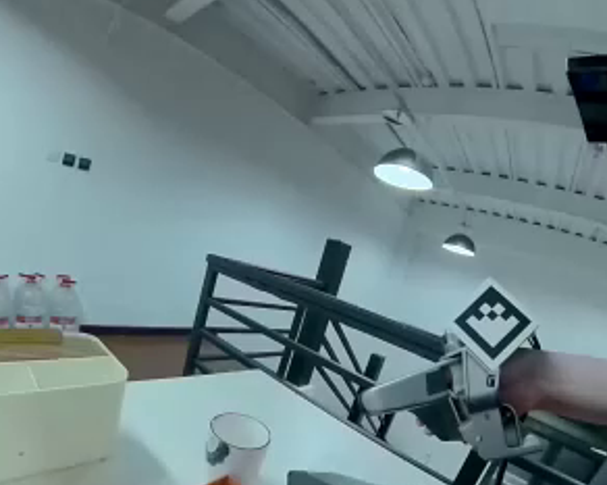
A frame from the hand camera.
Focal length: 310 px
Along the viewing direction, how far away is the cream compartment container at 23,406?

The cream compartment container at 23,406 sits about 0.20m away.

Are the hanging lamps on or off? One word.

On

How far is the spot at 298,40 from where the picture was taken?

3.20m.

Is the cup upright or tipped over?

Standing upright

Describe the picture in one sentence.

A hand-held gripper with a black-and-white marker is held near a white table with a cup and a cream box, in a white room with a dark metal railing, clear bottles with red caps and hanging lamps.

